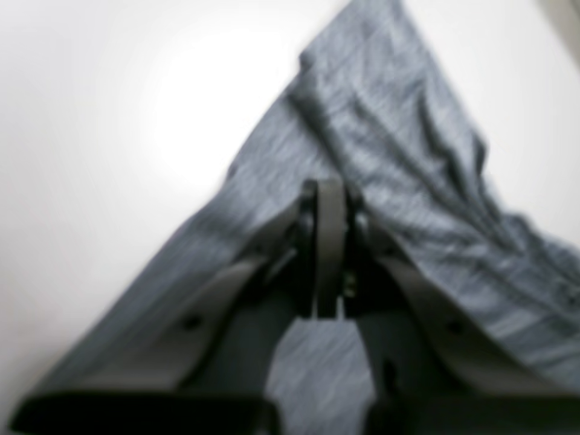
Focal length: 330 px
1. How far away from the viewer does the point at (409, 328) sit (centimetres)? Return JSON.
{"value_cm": 6.5}
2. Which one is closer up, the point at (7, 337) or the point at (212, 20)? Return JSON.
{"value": "point at (7, 337)"}
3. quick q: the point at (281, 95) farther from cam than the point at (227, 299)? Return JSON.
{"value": true}
